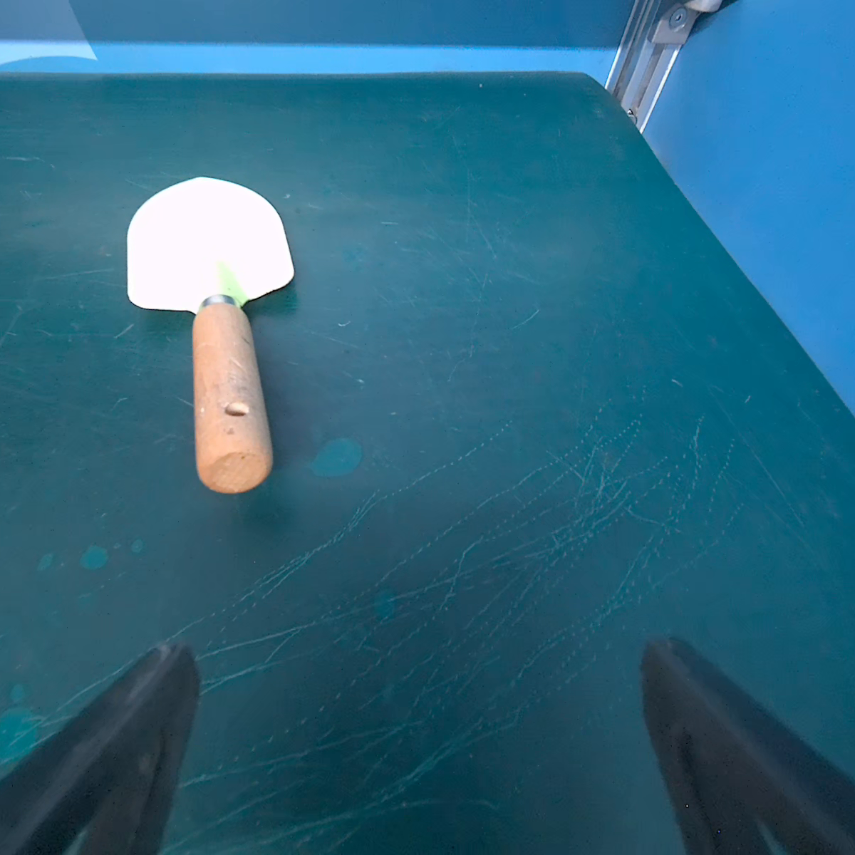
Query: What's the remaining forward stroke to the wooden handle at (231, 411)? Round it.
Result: The wooden handle at (231, 411) is 9 centimeters ahead.
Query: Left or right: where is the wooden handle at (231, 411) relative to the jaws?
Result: Left!
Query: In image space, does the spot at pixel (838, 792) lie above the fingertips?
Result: No.
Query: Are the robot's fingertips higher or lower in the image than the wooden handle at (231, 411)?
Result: In the image, the robot's fingertips appear lower than the wooden handle at (231, 411).
